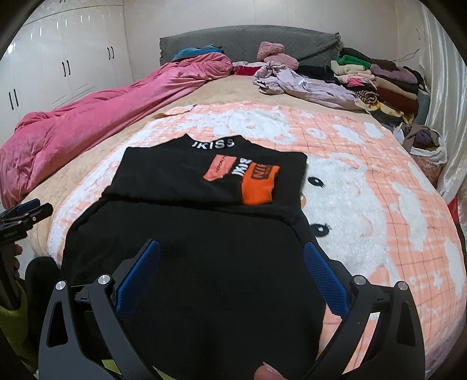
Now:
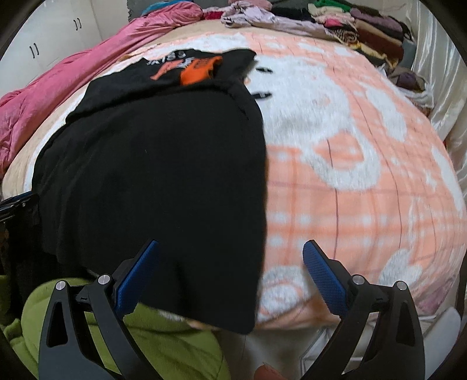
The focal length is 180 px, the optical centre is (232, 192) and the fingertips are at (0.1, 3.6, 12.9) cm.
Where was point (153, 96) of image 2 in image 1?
[211, 210]
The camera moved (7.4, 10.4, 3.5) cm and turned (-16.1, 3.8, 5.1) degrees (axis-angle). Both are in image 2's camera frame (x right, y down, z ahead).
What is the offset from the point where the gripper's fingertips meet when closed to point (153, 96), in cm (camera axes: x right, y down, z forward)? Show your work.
Match in image 1: (211, 210)
Lens distortion: too large to triangulate
Depth ≈ 23.1 cm
Right of the camera ≈ -12.2 cm
Down from the camera ≈ -15.0 cm
From the fingertips = (right, down, depth) − fingertips = (-12.2, -15.0, 23.1) − (0.1, 3.6, 12.9) = (-12.3, -18.6, 10.2) cm
If I closed now, would that point be between the fingertips? no
